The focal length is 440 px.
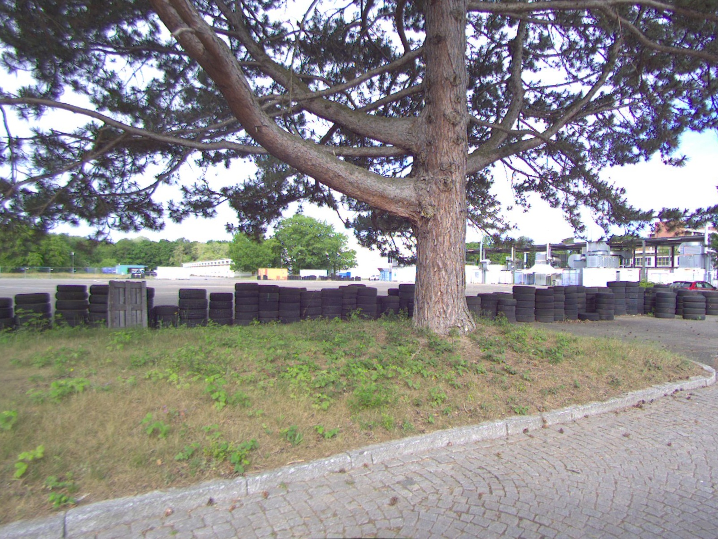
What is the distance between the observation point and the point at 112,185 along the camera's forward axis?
881 centimetres

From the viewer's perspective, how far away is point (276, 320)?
1037 centimetres

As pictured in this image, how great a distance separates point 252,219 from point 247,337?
5.30 meters

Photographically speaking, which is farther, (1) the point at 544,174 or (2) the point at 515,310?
(2) the point at 515,310

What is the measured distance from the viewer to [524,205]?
14.7 m

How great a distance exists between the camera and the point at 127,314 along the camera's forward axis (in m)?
10.1

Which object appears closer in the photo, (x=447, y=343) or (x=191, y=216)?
(x=447, y=343)

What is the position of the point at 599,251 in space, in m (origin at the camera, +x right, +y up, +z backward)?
(36.37, 2.60, -65.79)

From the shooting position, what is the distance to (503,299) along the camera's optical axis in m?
14.0

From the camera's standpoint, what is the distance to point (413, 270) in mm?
7954

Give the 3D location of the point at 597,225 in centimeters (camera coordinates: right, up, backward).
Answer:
(618, 109, -1131)

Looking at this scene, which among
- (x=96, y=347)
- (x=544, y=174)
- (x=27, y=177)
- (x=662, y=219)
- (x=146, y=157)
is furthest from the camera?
(x=544, y=174)

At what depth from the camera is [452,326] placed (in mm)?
7513

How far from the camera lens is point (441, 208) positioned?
7521 mm

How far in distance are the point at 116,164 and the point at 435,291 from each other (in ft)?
21.4

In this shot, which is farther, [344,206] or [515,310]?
[515,310]

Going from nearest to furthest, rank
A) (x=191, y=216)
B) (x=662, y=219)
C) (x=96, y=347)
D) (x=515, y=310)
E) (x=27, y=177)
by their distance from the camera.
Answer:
(x=96, y=347)
(x=27, y=177)
(x=191, y=216)
(x=662, y=219)
(x=515, y=310)

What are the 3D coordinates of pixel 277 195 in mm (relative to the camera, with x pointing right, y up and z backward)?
(-2299, 2013, -12547)

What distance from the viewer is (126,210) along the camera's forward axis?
10.2 m

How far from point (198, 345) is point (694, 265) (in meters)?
66.4

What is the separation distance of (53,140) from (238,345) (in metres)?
4.75

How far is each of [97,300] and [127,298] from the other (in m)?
0.60

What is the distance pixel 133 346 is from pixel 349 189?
165 inches
